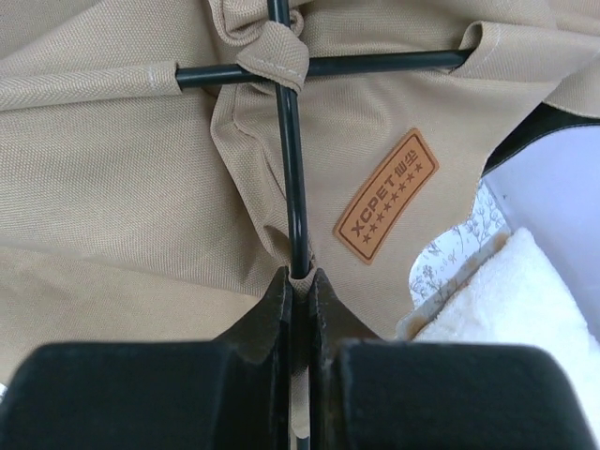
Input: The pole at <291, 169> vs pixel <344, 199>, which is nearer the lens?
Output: the pole at <291, 169>
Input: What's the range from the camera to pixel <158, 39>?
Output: 115 mm
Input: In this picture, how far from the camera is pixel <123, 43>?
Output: 113 mm
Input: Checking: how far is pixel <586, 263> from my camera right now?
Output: 535 mm
